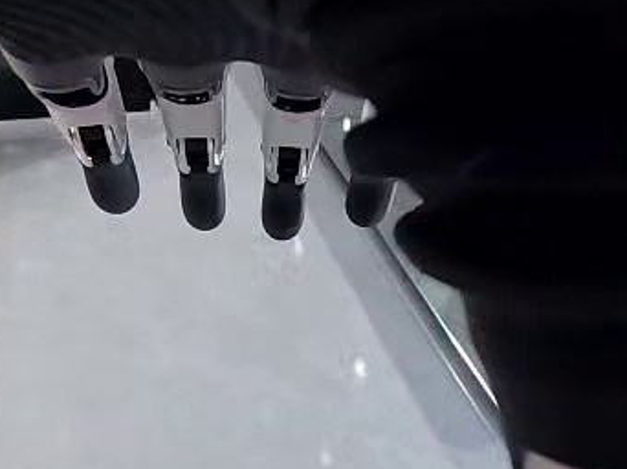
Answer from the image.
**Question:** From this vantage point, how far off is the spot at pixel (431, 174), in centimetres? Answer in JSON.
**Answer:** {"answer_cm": 6.3}

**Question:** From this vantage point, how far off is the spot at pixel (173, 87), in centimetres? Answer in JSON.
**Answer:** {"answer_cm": 13.1}

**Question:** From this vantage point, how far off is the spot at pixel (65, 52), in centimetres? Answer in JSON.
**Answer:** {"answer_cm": 9.2}

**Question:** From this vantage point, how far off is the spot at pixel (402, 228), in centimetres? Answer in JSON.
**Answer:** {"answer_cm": 6.9}

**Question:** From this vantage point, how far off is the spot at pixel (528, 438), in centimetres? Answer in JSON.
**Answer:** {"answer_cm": 6.7}

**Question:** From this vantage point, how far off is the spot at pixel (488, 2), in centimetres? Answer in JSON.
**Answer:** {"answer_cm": 5.2}

